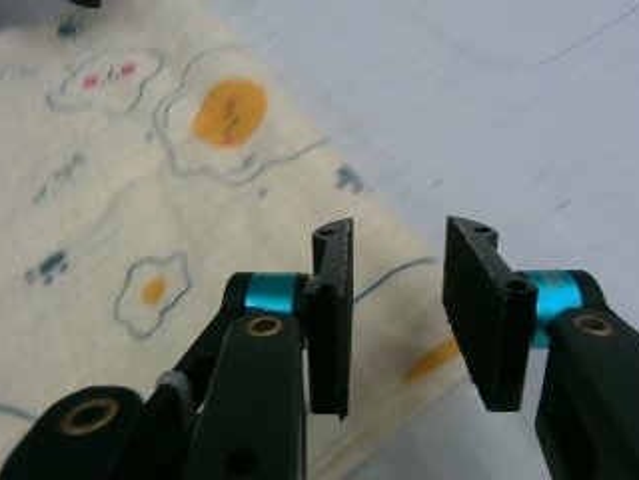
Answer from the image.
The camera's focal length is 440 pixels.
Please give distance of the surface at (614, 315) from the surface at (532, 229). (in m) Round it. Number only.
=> 0.08
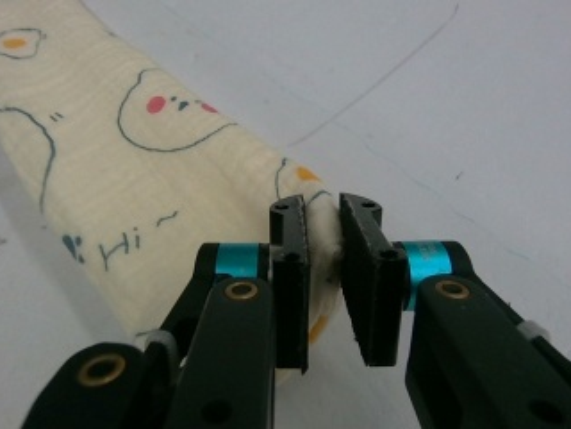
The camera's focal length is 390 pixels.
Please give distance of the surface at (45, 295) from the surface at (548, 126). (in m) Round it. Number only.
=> 0.20
